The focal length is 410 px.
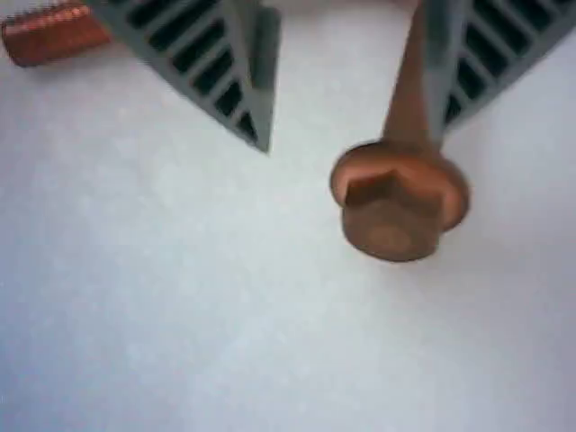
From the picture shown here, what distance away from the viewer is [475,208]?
162 mm

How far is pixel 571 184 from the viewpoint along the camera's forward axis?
15.7cm

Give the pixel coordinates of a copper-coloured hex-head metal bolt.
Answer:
(398, 202)

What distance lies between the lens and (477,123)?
0.473 feet
